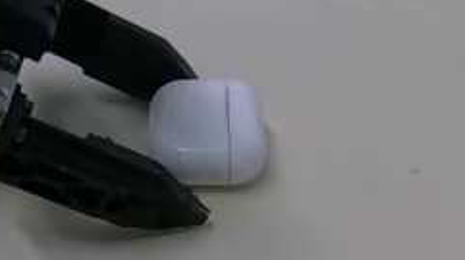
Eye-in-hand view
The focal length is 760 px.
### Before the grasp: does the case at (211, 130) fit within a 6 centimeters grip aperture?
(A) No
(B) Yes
(B) Yes

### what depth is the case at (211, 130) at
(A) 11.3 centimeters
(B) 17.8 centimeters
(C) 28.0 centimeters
(C) 28.0 centimeters

